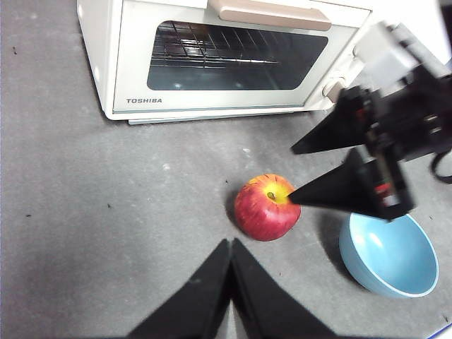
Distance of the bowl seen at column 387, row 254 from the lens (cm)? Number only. 42.3
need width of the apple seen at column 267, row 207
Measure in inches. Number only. 3.0
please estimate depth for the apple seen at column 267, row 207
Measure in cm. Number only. 33.7
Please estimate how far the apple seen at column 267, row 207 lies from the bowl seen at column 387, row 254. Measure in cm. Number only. 20.0
